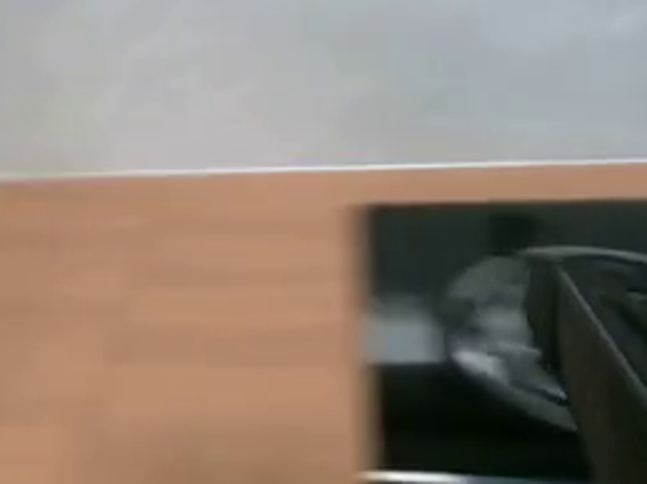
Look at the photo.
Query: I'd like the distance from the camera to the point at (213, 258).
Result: ~30 in
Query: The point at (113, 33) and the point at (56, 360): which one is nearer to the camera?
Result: the point at (56, 360)
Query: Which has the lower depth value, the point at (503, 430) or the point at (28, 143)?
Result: the point at (503, 430)
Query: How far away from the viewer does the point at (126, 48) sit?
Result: ~30 in
